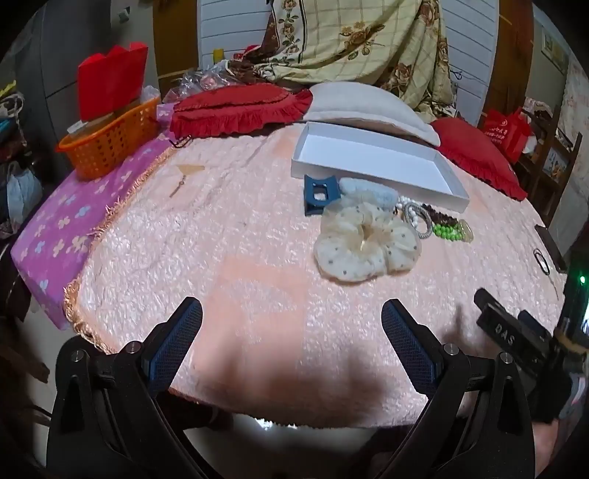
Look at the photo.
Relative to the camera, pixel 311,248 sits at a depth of 27 cm.
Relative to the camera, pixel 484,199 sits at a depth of 38 cm.
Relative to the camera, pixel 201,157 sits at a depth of 42 cm.
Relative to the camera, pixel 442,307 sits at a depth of 22 cm.
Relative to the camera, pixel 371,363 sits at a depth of 18 cm.
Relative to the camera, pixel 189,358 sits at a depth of 17 cm.
